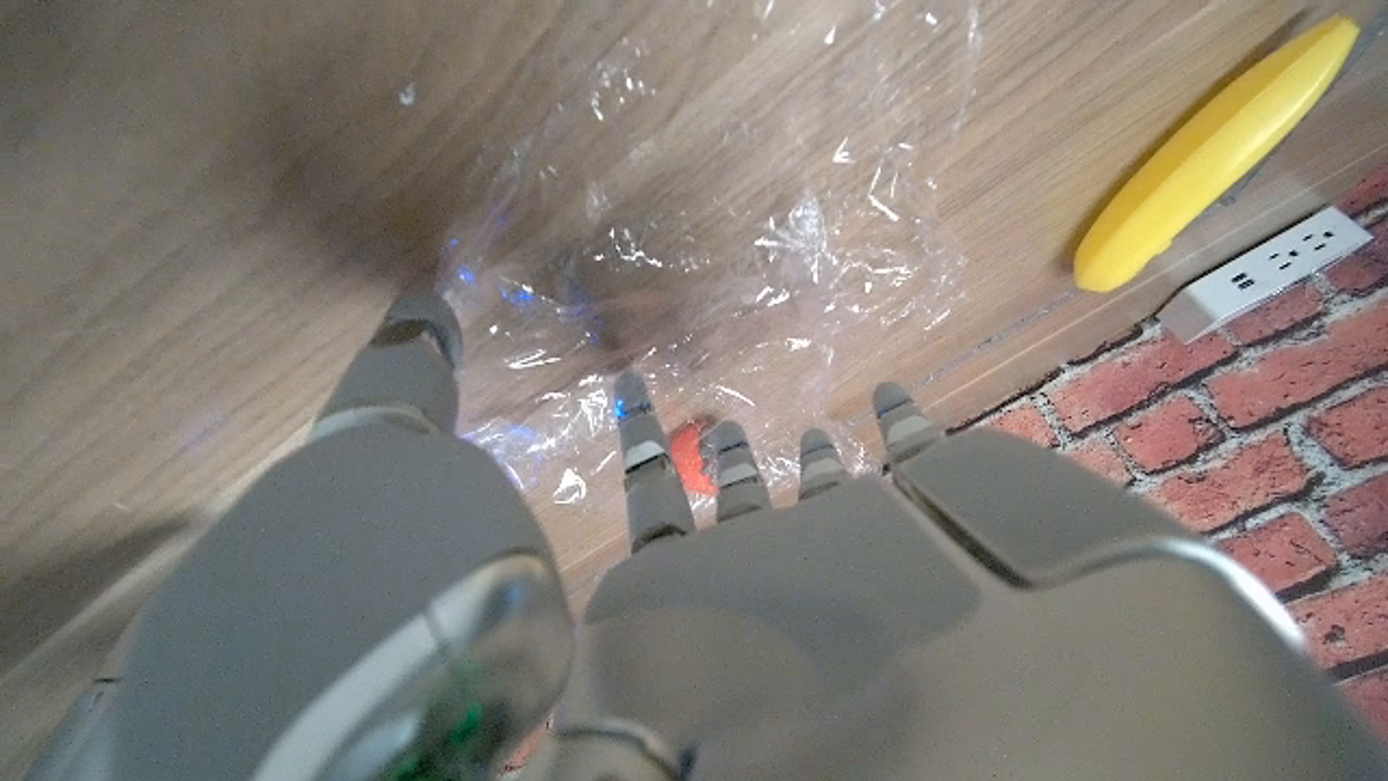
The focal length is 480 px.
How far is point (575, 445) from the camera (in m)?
0.235
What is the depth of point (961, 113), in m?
0.170
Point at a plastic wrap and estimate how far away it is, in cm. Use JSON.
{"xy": [716, 239], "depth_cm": 16.7}
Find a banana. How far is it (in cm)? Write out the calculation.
Location: (1215, 150)
Edges: (1186, 122), (1239, 179)
Apparent size = √((1239 - 1186)² + (179 - 122)²) = 78 px
True size ≈ 3.7 cm
Depth = focal length × true size / apparent size = 480 × 3.7 / 78 = 22.8 cm
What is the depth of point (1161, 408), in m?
0.568
